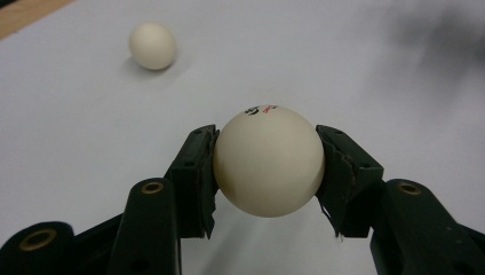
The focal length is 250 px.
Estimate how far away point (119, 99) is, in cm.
21.5
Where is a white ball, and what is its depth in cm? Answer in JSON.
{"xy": [268, 160], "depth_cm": 6.7}
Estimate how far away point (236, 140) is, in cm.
7.1
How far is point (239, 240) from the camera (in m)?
0.157
